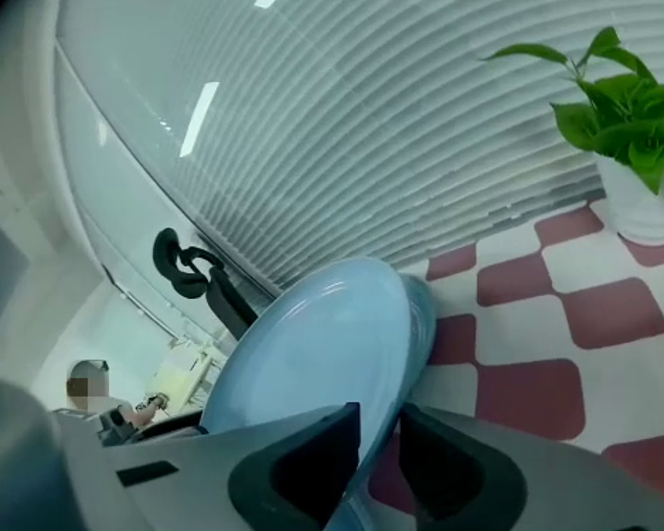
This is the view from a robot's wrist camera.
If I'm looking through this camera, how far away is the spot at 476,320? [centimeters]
Its depth is about 19.1 cm.
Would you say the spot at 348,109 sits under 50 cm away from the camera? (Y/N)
Y
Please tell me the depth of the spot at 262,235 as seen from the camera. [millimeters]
Close to 568 mm.
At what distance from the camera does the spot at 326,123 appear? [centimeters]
It's about 32.9 cm away.
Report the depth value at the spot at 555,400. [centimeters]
Roughly 8.0 cm.
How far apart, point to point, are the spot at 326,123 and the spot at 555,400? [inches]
They're about 17.4 in apart.
